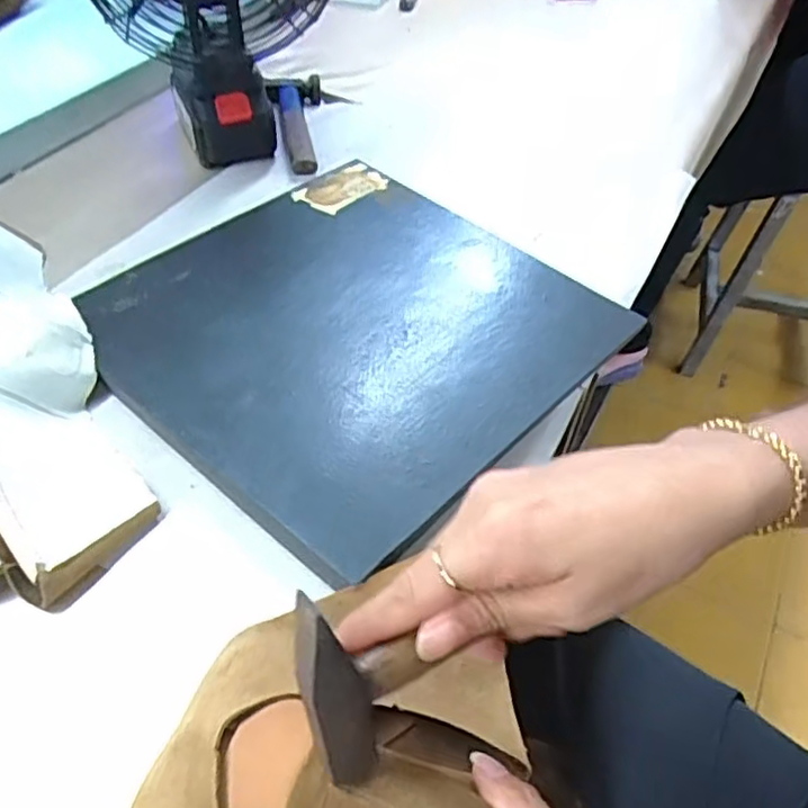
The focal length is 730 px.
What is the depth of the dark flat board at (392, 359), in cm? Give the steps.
Opposite edges: (479, 226), (217, 488)
Physical span ≈ 26.4 cm
Apparent span = sqrt((479 - 217)^2 + (488 - 226)^2) = 371 px
Distance = focal length * physical span / apparent span = 730 * 26.4 / 371 = 51.9 cm
